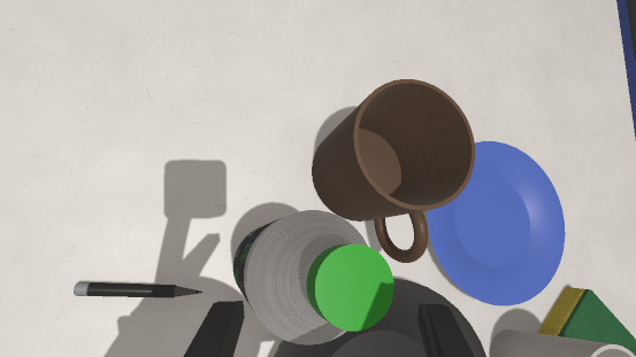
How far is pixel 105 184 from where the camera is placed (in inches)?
12.30

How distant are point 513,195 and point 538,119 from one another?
10.2cm

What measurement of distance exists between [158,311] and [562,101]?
1.563 ft

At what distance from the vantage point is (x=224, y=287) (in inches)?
12.65

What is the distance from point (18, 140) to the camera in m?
0.303

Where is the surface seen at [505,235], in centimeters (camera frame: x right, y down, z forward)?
(19.2, 5.9, 39.2)

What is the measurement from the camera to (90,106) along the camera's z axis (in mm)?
319

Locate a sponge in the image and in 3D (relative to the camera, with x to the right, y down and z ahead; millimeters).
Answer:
(591, 324), at (266, 142, 369)

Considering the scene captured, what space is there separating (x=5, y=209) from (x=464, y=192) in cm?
38.4

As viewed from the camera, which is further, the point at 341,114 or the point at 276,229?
the point at 341,114

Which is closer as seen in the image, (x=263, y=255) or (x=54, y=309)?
(x=263, y=255)

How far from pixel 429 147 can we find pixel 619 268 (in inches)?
11.75

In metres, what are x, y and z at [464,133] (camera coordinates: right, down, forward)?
(0.105, -0.032, 0.276)

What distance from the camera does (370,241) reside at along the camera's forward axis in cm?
35.9

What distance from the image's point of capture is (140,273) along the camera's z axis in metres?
0.308

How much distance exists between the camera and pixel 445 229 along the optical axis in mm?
369

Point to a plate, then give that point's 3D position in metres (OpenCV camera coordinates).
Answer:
[500, 229], at (0.187, 0.052, 0.392)

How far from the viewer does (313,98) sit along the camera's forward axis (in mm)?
368

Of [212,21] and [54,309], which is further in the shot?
[212,21]

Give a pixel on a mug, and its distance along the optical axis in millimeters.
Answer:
(399,157), 373 millimeters

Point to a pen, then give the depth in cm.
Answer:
[131, 289], 29.6 cm

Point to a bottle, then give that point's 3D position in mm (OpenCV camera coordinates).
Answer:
(331, 284), at (5, 37, 138)
